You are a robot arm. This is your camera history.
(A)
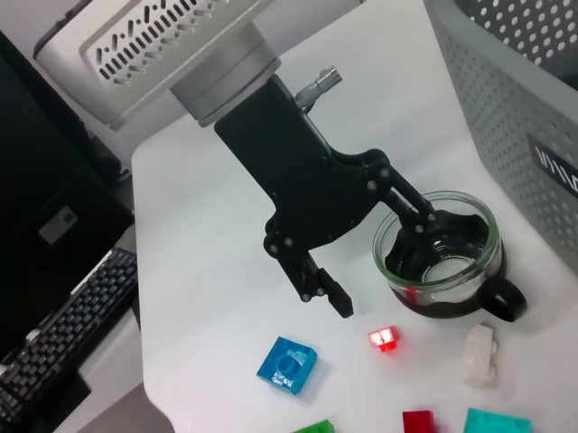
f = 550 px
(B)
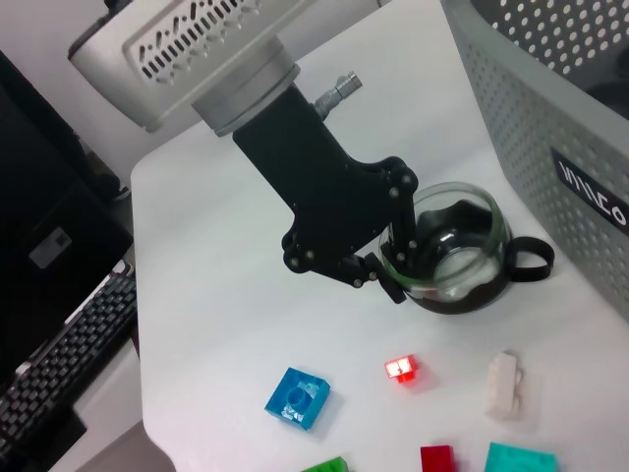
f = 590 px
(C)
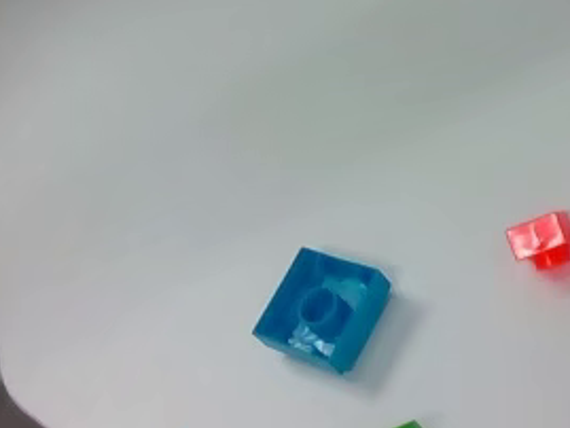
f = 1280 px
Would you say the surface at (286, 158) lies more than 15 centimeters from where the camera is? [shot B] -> yep
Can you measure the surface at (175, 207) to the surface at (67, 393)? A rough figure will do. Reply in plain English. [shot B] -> About 33 centimeters apart.
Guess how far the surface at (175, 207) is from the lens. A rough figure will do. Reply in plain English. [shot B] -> I'd estimate 62 centimeters.
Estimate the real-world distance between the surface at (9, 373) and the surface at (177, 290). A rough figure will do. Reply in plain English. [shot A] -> Around 48 centimeters, point to point.
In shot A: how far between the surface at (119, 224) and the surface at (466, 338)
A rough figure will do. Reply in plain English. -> The distance is about 60 centimeters.
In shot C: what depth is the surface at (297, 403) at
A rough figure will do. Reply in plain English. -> 38 centimeters.
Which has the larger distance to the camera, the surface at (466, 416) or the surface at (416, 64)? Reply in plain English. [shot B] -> the surface at (416, 64)
